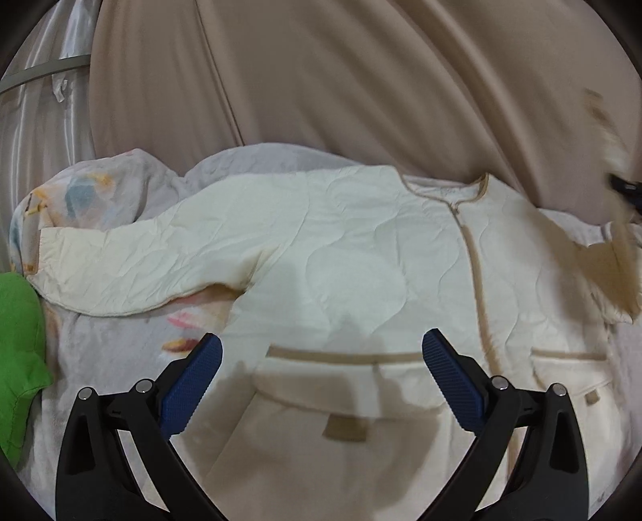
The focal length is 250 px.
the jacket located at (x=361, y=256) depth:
258mm
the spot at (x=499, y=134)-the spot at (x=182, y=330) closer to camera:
the spot at (x=182, y=330)
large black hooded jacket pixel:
no large black hooded jacket in this image
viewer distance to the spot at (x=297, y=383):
164mm
